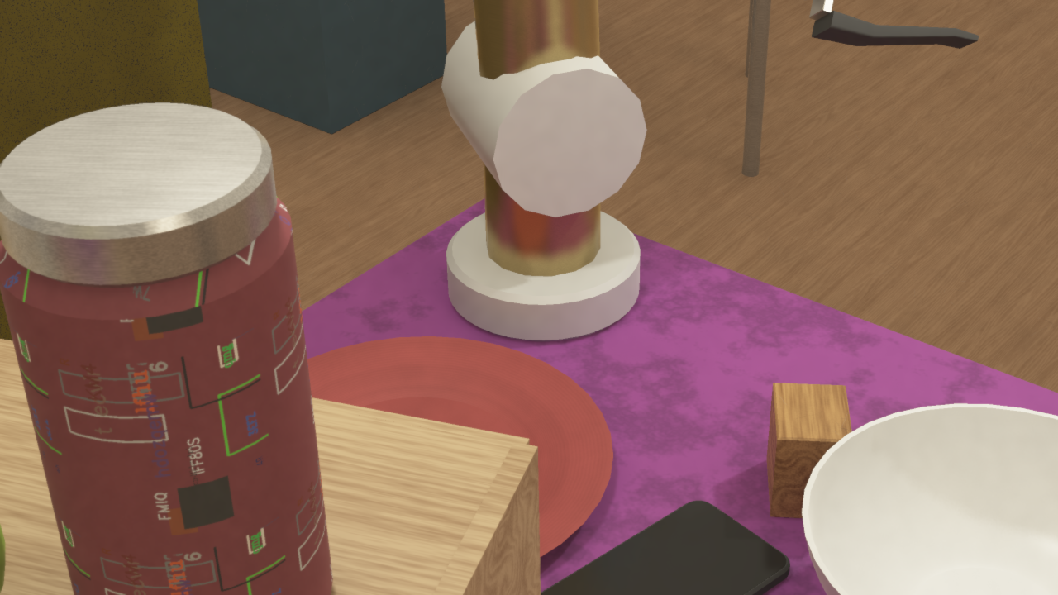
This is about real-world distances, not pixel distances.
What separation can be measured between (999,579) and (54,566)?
0.536m

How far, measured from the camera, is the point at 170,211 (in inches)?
12.73

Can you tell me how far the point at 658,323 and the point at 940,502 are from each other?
0.809 feet

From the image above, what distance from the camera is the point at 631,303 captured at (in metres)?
1.024

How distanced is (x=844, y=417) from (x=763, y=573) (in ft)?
0.318

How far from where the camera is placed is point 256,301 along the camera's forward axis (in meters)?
0.341

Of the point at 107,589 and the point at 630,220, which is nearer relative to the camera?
the point at 107,589

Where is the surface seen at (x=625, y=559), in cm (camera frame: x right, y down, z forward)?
(5.0, 13.7, 81.9)

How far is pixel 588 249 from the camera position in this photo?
1007 mm

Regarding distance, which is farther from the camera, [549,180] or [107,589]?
[549,180]

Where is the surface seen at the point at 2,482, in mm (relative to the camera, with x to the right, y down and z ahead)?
(-155, 54, 460)

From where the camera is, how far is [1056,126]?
8.947ft

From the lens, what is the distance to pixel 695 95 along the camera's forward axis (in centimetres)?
285.5

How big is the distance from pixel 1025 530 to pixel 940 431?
0.067 metres

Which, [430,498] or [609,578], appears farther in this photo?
[609,578]

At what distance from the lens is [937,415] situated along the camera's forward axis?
82.8 cm

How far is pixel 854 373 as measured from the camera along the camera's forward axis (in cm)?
96.6

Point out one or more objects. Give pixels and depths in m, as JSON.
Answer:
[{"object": "block", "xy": [801, 439], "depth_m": 0.826}]
